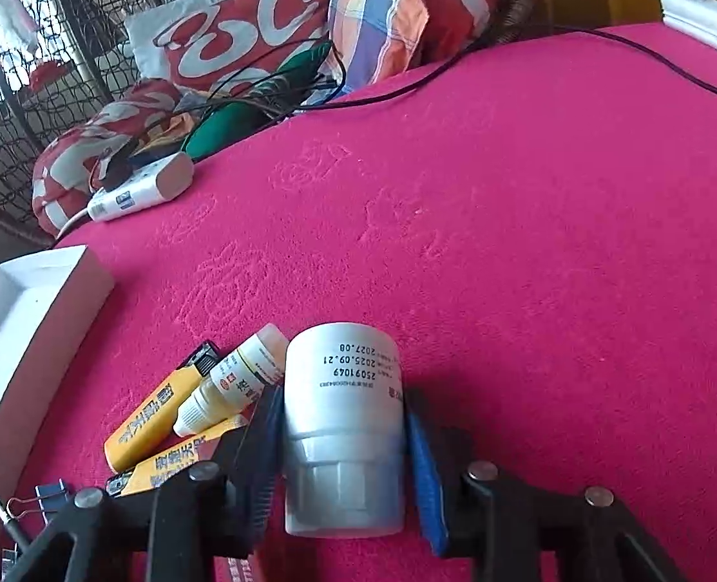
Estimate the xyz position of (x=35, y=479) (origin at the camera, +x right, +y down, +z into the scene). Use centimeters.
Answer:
(-20.3, 12.1, 16.7)

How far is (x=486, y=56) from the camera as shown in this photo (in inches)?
11.68

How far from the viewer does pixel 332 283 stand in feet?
0.614

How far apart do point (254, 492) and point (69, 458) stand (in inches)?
7.13

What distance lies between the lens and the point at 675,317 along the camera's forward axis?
0.369 feet

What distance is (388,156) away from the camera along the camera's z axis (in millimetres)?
242

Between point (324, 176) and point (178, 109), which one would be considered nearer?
point (324, 176)

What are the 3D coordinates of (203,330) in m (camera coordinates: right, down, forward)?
(-0.082, 0.021, 0.199)

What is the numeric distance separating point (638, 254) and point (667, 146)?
92 millimetres

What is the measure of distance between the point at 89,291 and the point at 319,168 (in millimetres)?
193

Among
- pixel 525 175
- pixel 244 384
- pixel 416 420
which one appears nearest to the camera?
pixel 416 420

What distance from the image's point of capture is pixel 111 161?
32.9 cm

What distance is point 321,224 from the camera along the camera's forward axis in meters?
0.220

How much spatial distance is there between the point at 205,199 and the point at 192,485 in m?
0.272

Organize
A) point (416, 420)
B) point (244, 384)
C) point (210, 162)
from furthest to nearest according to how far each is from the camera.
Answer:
point (210, 162) → point (244, 384) → point (416, 420)

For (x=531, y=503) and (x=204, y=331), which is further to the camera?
(x=204, y=331)

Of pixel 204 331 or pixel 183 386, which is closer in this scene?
pixel 183 386

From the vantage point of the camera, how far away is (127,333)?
0.738 ft

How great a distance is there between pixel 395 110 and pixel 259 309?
189mm

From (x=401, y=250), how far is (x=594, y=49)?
276 millimetres

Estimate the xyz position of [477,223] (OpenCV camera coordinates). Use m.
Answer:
(0.056, -0.032, 0.179)

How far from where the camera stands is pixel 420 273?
6.77 inches

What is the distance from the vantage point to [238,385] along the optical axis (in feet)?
0.479
